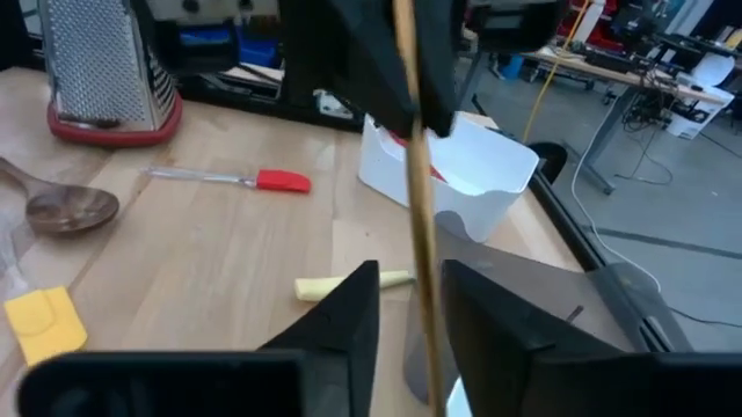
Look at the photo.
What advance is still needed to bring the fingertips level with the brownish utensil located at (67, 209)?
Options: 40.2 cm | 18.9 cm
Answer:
18.9 cm
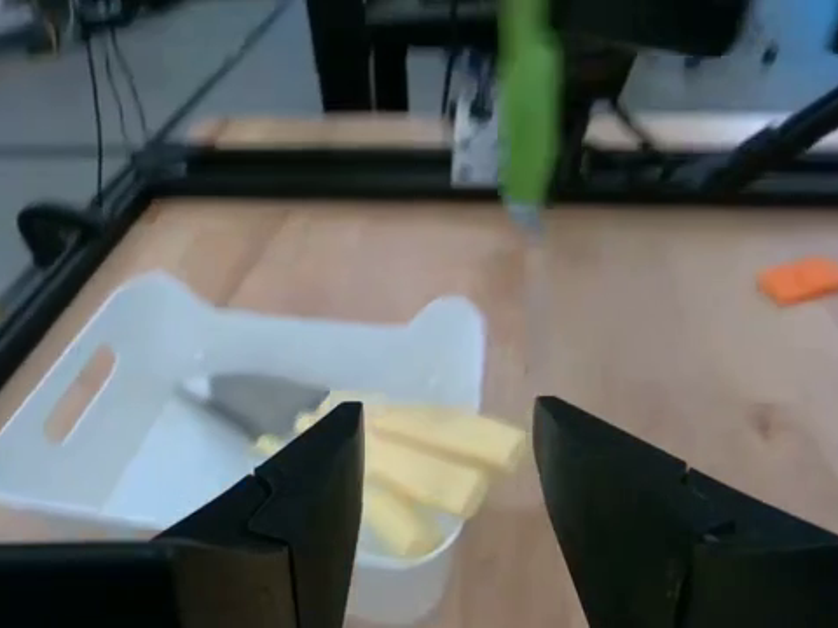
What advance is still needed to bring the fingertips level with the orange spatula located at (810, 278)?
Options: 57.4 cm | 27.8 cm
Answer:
27.8 cm
